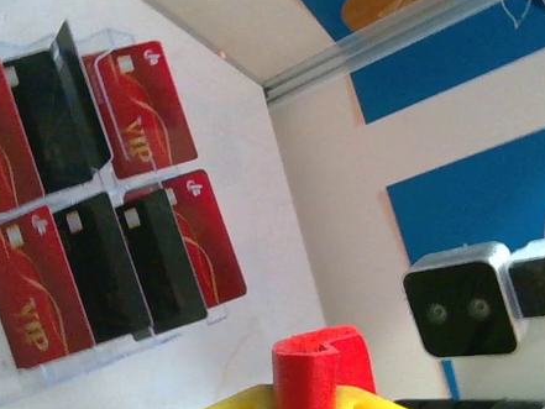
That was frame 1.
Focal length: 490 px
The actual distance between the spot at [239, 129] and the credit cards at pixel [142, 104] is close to 14in.
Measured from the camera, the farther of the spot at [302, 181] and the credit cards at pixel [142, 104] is the spot at [302, 181].
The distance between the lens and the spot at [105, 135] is 11in.
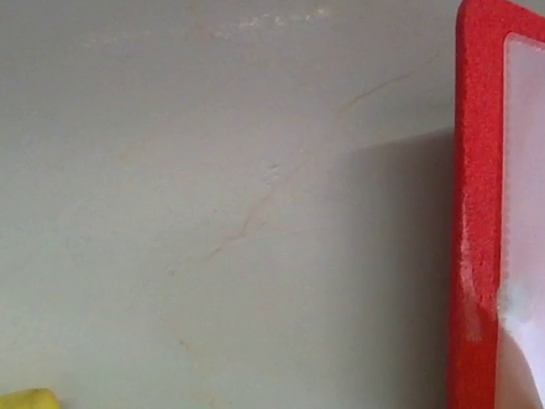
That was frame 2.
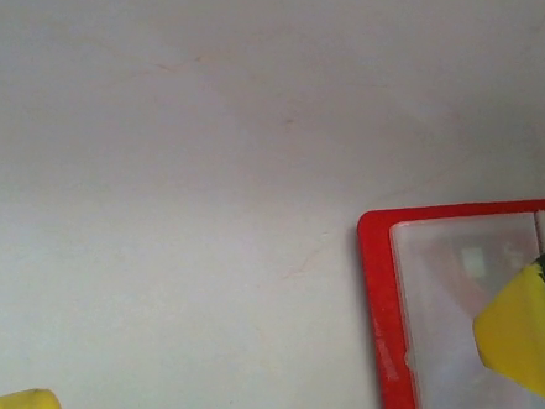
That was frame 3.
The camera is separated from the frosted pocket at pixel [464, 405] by 7in.
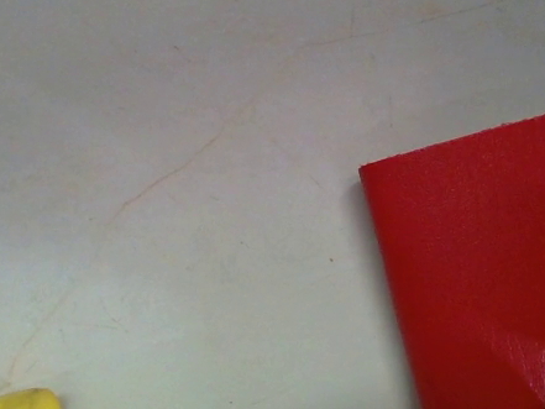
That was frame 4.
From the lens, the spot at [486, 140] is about 4in away.
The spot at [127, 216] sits 4in from the camera.
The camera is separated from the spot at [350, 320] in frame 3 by 7in.
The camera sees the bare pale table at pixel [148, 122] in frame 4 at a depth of 4in.
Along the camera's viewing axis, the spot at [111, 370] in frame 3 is 6in out.
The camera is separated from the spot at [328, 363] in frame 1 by 3in.
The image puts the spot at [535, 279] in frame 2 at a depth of 3in.
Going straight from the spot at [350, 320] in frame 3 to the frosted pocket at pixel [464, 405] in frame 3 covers 2in.
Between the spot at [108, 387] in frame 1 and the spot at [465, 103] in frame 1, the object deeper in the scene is the spot at [465, 103] in frame 1.
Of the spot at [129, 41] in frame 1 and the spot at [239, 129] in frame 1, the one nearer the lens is the spot at [129, 41] in frame 1.
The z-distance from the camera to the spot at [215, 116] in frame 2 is 4in.
